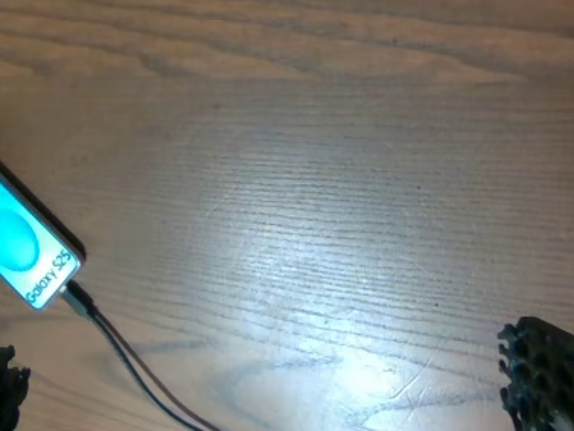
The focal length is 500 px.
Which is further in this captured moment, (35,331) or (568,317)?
(35,331)

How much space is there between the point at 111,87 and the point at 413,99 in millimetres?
179

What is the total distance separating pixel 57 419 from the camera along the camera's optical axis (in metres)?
0.408

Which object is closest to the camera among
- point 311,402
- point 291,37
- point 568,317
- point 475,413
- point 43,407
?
point 291,37

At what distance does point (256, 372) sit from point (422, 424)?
0.111 metres

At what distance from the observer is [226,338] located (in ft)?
1.119

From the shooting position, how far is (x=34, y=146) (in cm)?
32.3

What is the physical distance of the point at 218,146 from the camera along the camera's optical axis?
29.5 centimetres

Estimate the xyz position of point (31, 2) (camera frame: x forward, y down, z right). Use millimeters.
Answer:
(288, -133, -159)

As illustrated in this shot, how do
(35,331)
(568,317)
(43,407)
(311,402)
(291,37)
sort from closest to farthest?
(291,37) → (568,317) → (311,402) → (35,331) → (43,407)

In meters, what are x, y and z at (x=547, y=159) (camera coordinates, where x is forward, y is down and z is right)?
(0.262, -0.029, 0.131)

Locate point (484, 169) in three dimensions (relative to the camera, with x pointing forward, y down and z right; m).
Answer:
(0.269, -0.024, 0.103)

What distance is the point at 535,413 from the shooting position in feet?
0.263

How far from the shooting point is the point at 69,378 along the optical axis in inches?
15.29

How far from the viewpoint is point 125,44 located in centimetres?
28.5

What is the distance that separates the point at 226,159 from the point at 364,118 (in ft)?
0.279

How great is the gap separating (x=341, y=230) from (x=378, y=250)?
24 millimetres

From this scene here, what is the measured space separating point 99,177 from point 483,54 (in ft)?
0.783

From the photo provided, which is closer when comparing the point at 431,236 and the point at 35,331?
the point at 431,236

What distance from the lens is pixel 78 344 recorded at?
1.225 feet

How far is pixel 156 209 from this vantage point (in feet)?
1.045

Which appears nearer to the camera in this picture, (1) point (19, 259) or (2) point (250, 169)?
(2) point (250, 169)

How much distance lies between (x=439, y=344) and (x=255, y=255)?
12.3 cm
